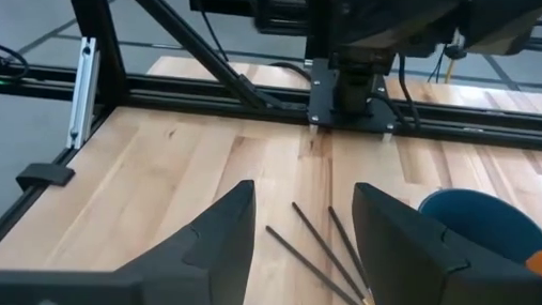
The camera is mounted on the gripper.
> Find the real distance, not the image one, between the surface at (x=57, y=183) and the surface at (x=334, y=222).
326 millimetres
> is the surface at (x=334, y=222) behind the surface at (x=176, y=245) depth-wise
Yes
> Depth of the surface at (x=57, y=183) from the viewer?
409 millimetres
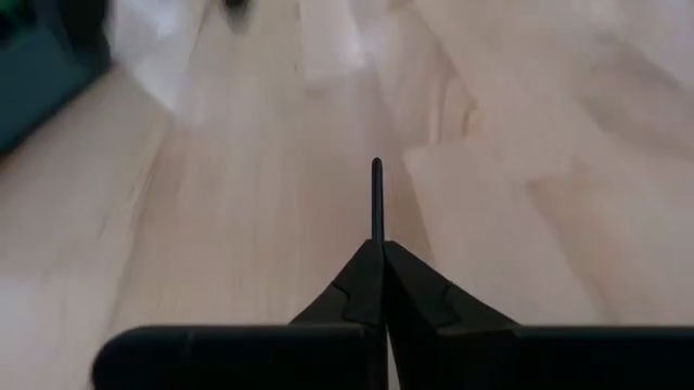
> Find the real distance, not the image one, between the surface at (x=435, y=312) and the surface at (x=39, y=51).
317 millimetres
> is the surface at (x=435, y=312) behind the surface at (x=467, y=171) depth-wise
No
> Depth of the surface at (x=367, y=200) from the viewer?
162 millimetres
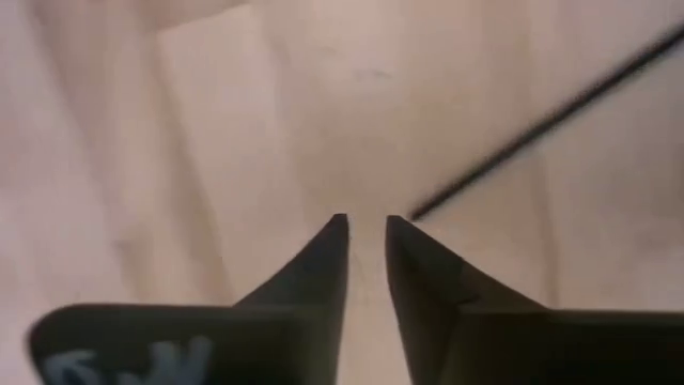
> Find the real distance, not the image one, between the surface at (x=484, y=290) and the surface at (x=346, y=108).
92 millimetres
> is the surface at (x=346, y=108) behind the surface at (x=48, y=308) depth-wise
No
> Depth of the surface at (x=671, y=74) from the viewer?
118 millimetres
